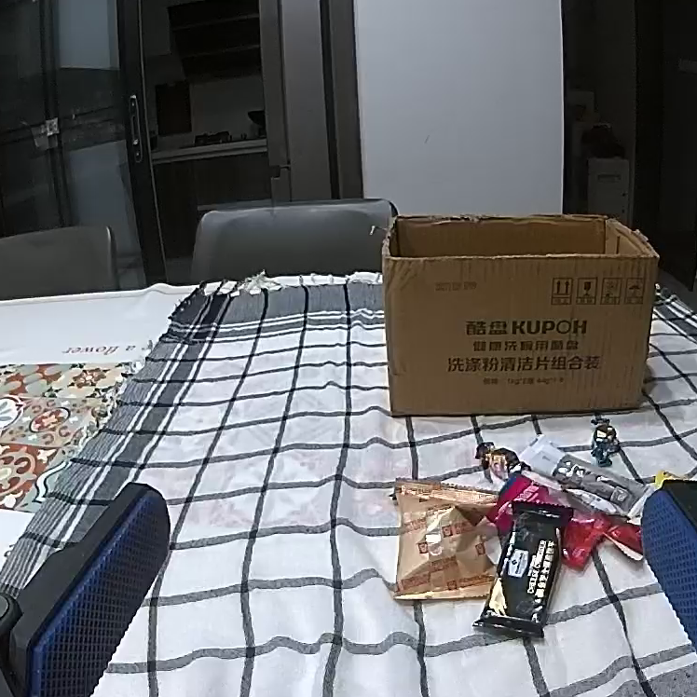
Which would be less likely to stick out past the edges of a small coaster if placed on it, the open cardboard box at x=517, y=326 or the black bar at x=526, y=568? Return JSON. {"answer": "the black bar"}
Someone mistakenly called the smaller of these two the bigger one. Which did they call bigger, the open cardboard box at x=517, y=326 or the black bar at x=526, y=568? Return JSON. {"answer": "the black bar"}
